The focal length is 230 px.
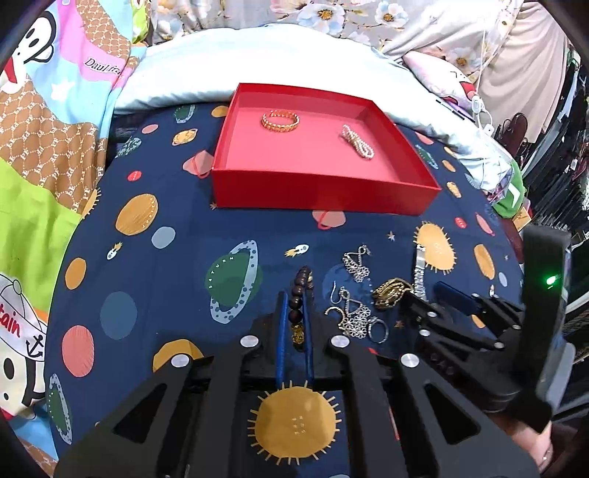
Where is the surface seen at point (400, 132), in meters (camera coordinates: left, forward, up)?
(-0.155, 0.279, 0.156)

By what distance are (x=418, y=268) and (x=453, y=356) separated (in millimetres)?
125

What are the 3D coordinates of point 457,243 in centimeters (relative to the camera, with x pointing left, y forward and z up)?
(-21.7, 24.6, -0.6)

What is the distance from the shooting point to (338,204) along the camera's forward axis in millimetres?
224

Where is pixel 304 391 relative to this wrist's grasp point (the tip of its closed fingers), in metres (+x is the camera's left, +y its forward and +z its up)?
(-0.008, 0.009, -0.077)

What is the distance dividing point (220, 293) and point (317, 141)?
24.7 centimetres

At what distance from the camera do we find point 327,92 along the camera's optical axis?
32.7 centimetres

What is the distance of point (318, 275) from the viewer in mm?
193

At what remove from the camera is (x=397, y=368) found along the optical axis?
0.064m

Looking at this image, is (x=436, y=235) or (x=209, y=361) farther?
(x=436, y=235)

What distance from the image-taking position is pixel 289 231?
0.211 metres

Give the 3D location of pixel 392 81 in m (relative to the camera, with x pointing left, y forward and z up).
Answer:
(-0.335, 0.584, 0.538)

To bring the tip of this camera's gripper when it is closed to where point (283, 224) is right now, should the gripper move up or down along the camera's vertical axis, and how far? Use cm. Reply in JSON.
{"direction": "up", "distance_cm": 4.9}

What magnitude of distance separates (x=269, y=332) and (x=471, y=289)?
0.859 feet

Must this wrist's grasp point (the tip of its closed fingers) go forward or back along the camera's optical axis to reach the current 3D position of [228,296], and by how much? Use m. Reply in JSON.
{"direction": "forward", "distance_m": 0.039}

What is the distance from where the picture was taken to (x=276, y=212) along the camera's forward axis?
0.723ft

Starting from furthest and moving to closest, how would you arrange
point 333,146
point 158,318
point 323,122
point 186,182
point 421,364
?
point 323,122 > point 333,146 > point 186,182 > point 158,318 > point 421,364

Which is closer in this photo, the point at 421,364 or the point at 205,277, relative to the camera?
the point at 421,364

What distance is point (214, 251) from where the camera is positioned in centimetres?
18.8

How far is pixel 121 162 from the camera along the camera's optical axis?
0.233 meters

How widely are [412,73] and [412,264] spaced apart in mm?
1120

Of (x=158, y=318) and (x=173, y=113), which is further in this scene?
(x=173, y=113)

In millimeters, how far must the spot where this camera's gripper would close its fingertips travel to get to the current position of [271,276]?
58

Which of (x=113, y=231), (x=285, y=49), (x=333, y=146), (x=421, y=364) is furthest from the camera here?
(x=285, y=49)

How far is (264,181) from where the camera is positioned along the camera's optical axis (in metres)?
0.188

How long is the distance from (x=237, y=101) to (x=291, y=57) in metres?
0.341

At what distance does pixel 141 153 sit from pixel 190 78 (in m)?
0.203
